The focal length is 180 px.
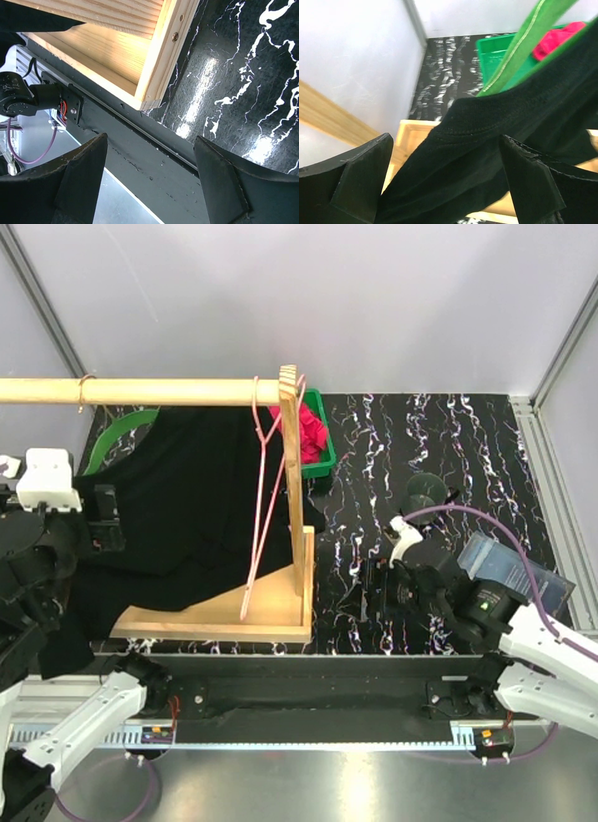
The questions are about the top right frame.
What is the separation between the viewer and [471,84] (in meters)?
0.652

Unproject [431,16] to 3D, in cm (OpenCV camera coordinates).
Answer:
(-7.2, -38.7, 71.9)

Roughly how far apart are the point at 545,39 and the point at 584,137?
323mm

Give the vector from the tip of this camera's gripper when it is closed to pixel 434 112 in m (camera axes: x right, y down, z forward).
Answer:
(-0.049, -0.024, 0.478)

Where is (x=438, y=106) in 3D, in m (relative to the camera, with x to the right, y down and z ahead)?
(-0.037, -0.025, 0.635)

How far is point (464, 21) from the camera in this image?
0.720m

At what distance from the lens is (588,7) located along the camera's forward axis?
0.615 metres

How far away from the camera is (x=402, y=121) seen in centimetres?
57.6

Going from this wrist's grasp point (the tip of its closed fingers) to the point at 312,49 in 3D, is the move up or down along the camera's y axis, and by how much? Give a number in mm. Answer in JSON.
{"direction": "up", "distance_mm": 135}

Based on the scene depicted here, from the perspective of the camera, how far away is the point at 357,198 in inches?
3.64

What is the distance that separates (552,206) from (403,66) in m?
0.638

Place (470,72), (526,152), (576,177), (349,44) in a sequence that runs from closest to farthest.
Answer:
(576,177) → (526,152) → (349,44) → (470,72)

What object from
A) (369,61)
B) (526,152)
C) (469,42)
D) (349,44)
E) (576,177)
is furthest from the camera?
(469,42)

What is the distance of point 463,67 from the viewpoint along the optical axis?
0.695 m

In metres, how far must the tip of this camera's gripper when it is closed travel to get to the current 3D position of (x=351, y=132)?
0.238

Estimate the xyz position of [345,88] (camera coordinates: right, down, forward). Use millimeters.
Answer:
(-230, -56, 401)

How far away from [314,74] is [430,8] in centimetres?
51.6

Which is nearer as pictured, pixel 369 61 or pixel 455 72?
pixel 369 61

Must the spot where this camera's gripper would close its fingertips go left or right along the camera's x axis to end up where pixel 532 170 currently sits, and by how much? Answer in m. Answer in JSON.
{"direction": "right", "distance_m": 0.045}

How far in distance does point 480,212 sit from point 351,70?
443 mm

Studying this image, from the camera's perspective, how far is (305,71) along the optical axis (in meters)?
0.314

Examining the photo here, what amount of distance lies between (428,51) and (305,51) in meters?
0.514

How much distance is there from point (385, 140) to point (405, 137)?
1.404 feet

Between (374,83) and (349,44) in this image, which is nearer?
(349,44)

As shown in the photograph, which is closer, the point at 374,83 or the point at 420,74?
the point at 374,83

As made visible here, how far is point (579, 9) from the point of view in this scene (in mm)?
621

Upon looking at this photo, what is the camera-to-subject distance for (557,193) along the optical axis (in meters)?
0.073
